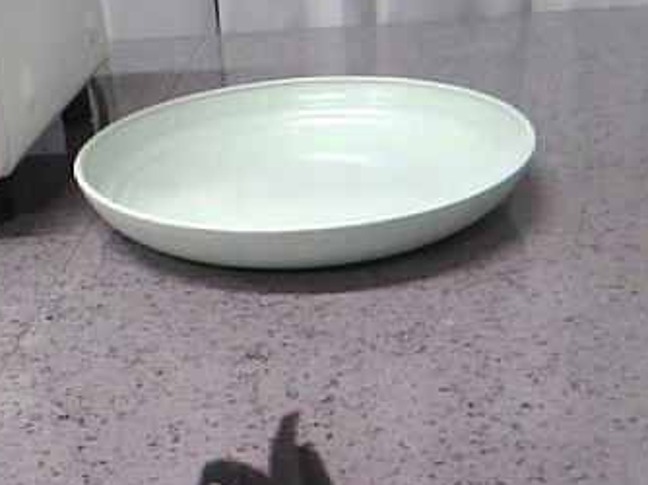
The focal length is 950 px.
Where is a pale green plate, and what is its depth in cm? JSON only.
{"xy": [301, 173], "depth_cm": 44.8}
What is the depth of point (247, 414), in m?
0.284
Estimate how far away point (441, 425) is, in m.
0.270
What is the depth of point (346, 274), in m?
0.359
